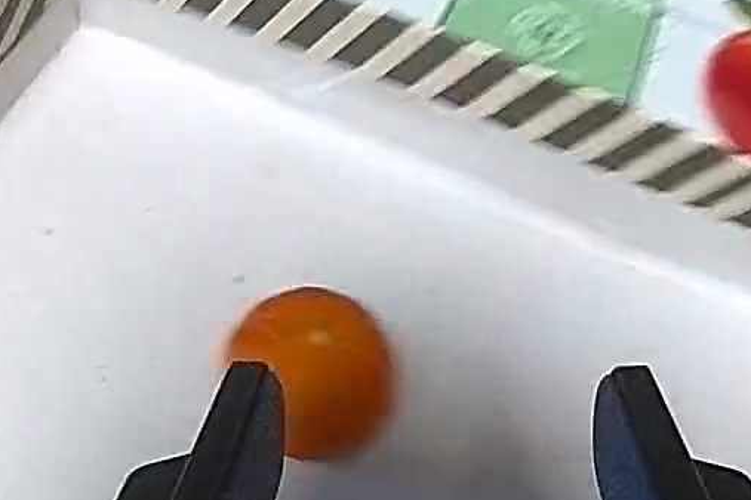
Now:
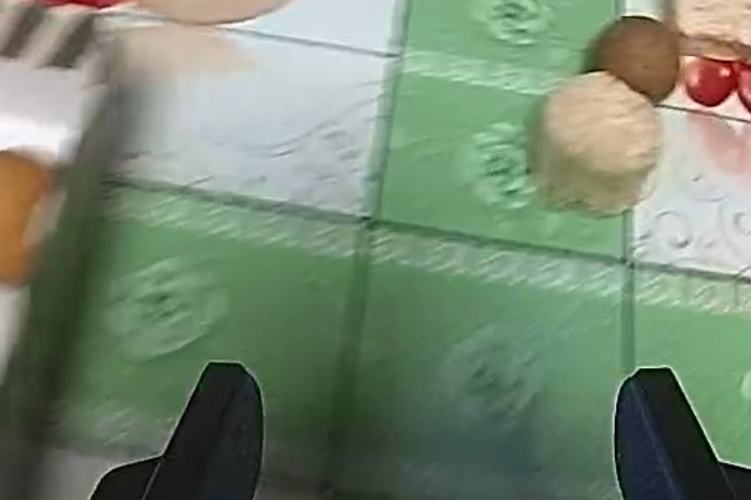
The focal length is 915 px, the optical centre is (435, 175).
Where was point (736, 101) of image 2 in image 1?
out of view
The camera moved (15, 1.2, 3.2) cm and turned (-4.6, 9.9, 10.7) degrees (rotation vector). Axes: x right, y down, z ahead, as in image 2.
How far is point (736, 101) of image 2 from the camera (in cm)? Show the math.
In image 1: out of view, so can't triangulate
Depth by eye ~ 23.2 cm
